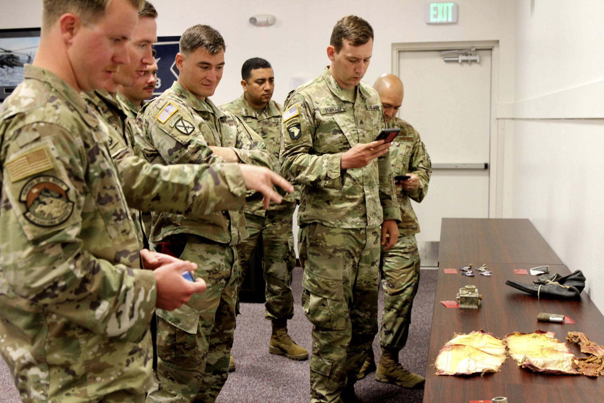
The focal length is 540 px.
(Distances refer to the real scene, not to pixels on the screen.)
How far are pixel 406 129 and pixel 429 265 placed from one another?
8.65ft

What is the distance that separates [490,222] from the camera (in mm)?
3582

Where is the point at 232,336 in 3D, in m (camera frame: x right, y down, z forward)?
(-0.28, 0.55, 2.19)

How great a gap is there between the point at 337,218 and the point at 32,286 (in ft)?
4.99

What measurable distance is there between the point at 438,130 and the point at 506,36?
3.49 feet

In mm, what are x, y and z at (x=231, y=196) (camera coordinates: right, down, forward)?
(-160, -11, 1216)

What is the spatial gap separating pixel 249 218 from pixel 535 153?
2.00 meters

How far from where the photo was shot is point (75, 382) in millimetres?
1028

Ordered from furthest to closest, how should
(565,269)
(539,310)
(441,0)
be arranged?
(441,0)
(565,269)
(539,310)

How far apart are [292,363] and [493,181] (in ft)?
10.1

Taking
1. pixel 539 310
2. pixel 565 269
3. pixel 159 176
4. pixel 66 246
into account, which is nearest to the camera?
pixel 66 246

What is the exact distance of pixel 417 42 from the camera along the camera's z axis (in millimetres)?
5250

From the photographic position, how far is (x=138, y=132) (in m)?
2.04

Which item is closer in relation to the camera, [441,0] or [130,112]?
[130,112]

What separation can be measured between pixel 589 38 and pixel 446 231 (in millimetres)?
1403

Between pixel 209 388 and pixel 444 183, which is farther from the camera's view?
pixel 444 183

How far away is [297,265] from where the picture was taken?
5758 mm

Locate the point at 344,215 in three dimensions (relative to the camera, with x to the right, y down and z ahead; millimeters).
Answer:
(183, 58, 2301)

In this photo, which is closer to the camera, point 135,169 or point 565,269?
point 135,169

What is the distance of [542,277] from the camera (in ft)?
7.17

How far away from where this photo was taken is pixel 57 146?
0.93m

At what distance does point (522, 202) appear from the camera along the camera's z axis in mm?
4305

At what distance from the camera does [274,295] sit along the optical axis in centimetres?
354
